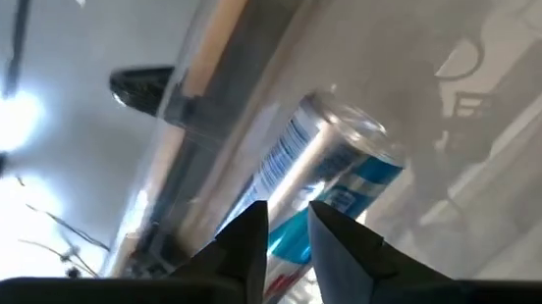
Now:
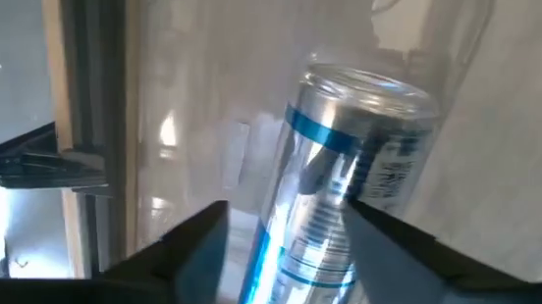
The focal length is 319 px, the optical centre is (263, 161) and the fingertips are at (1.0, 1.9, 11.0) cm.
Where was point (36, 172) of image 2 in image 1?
[151, 100]
